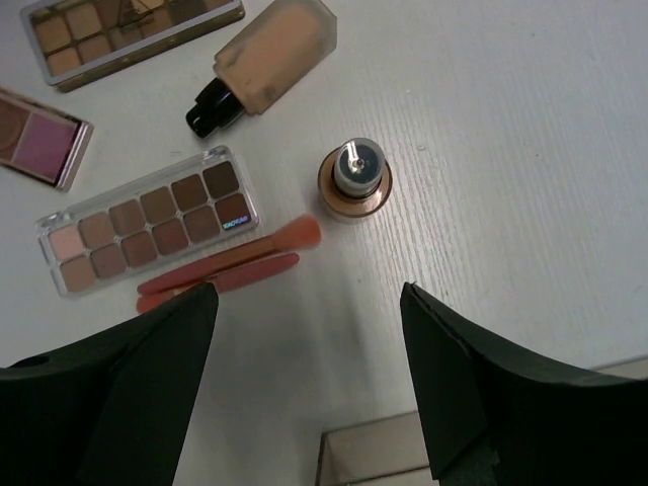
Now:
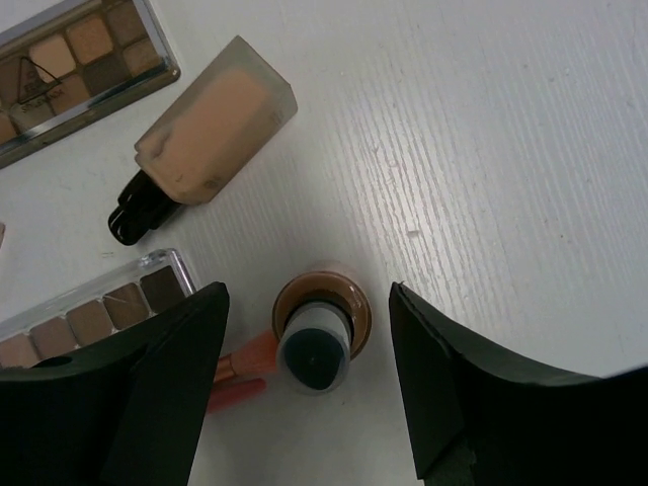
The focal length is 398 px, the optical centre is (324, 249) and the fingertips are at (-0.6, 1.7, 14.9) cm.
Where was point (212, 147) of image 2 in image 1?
[274, 61]
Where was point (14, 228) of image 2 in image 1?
[101, 128]
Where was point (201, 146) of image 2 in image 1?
[266, 59]
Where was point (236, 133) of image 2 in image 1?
[293, 51]
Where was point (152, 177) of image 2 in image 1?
[225, 83]
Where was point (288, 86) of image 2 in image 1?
[334, 18]
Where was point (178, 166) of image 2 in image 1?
[248, 73]
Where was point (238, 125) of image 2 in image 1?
[295, 45]
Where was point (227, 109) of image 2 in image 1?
[287, 33]
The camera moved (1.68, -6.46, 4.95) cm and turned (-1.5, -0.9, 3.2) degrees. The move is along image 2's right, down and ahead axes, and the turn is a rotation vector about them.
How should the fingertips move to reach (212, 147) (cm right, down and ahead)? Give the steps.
Match in image 1: (274, 61)
Lens distortion: small
With the camera's turn undone = (274, 61) rotated by (1.5, 0.9, -3.2) degrees = (269, 51)
Shift in y = 51 − 147 = -96 px
Pixels from centre = 51 − 249 = -198 px
Depth = (focal length × move down − pixels from centre × move ahead) ÷ shift = (398 × (-6.46) − (-198) × 4.95) ÷ (-96) = (-2571.08 − (-980.1)) ÷ (-96) = -1590.98 ÷ (-96) = 16.6 cm
Right of the camera = (x − centre x) × depth ÷ focal length = (212 − 324) × 16.6 ÷ 398 = -4.7 cm
Down from the camera = (y − centre y) × depth ÷ focal length = (147 − 249) × 16.6 ÷ 398 = -4.3 cm
From the fingertips = (right, down, depth) − fingertips = (-4.7, -4.3, 16.6) − (-0.6, 1.7, 14.9) = (-4.1, -6.0, 1.7) cm
Between the fingers? no
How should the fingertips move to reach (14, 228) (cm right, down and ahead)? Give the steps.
Match in image 1: (101, 128)
Lens distortion: small
With the camera's turn undone = (101, 128) rotated by (1.5, 0.9, -3.2) degrees = (101, 130)
Shift in y = 130 − 228 = -98 px
Pixels from centre = 130 − 249 = -119 px
Depth = (focal length × move down − pixels from centre × move ahead) ÷ shift = (398 × (-6.46) − (-119) × 4.95) ÷ (-98) = (-2571.08 − (-589.05)) ÷ (-98) = -1982.03 ÷ (-98) = 20.2 cm
Right of the camera ≈ -16.0 cm
Down from the camera ≈ -1.1 cm
From the fingertips = (right, down, depth) − fingertips = (-16.0, -1.1, 20.2) − (-0.6, 1.7, 14.9) = (-15.4, -2.8, 5.3) cm
Between the fingers? no
